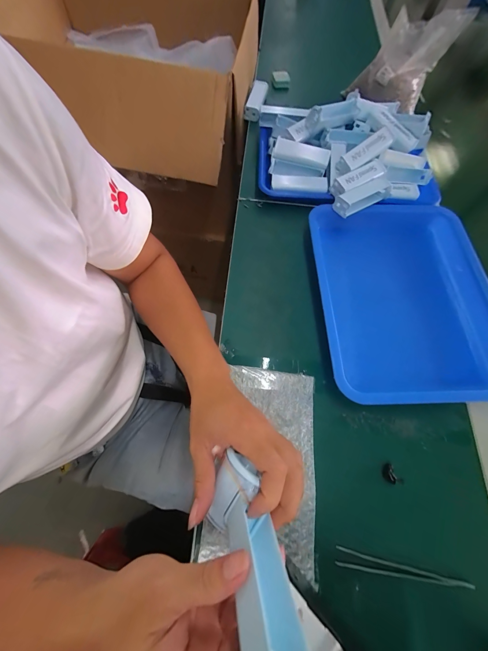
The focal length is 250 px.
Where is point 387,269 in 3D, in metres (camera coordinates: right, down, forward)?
(0.268, -0.106, 0.478)

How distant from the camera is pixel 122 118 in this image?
0.466 m

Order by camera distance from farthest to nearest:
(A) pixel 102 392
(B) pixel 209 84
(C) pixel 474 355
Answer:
(B) pixel 209 84 → (C) pixel 474 355 → (A) pixel 102 392

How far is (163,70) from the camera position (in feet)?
1.504

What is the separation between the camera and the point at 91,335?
262 mm

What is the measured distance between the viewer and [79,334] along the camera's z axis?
0.247 metres

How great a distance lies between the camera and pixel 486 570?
0.906 ft

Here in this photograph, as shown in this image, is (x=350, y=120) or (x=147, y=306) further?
(x=350, y=120)

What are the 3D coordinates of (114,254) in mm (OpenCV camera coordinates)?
(-146, -80, 288)

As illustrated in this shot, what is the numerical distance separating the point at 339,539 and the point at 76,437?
325mm

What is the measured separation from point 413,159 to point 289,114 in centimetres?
25.2

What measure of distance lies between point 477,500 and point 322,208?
0.461m

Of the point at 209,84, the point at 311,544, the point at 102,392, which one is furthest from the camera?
the point at 209,84

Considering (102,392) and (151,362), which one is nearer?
(102,392)

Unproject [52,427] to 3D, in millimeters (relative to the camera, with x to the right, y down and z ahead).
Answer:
(-205, 109, 273)

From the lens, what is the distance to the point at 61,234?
8.23 inches

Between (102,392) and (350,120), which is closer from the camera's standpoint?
(102,392)

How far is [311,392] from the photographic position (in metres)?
0.346

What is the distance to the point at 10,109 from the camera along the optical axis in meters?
0.164

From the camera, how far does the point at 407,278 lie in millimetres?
463

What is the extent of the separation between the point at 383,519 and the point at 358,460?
0.203ft

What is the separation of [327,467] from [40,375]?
330 millimetres

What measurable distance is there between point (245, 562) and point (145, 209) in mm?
350
